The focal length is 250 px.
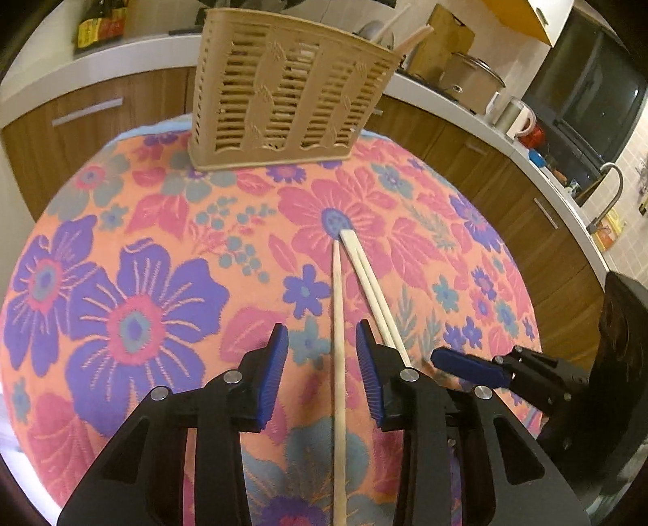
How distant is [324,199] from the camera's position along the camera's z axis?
0.733 feet

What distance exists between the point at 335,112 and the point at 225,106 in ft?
0.353

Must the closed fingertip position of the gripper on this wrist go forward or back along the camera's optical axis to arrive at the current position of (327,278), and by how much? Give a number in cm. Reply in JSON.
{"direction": "forward", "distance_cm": 4.5}

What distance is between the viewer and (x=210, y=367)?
11.6 cm

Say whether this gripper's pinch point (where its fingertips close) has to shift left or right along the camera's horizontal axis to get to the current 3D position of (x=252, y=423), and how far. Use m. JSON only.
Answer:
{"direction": "left", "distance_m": 0.022}

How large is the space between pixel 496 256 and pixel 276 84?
1.117 ft

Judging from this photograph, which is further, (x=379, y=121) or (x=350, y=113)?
(x=379, y=121)

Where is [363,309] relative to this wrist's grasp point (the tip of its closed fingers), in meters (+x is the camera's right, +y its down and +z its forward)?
(0.028, -0.006, 0.040)

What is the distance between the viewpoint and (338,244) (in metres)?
0.197

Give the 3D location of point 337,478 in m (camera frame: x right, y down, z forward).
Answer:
(0.008, 0.116, 0.101)

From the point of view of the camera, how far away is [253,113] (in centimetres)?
17.1

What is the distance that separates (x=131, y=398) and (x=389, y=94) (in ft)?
1.835

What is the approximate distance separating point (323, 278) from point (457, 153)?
72.3 centimetres

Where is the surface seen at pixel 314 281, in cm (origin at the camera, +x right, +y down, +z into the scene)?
(-0.6, 0.9, 17.0)

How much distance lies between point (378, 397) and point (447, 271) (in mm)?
194

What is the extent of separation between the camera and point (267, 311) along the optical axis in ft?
0.482

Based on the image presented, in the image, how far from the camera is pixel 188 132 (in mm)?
220

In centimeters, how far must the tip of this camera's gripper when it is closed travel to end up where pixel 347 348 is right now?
3.0

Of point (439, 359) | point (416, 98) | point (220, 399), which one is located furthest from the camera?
point (416, 98)

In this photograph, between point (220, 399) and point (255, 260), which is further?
point (255, 260)

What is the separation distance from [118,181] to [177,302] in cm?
13.9

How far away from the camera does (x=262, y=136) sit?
0.196 m

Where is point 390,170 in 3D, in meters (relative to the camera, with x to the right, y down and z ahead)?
(0.089, -0.131, 0.307)

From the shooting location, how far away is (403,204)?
0.268 metres

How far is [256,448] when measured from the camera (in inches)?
3.95

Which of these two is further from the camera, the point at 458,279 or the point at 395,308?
the point at 458,279

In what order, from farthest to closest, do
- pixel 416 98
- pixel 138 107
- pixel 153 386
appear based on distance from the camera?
pixel 416 98, pixel 138 107, pixel 153 386
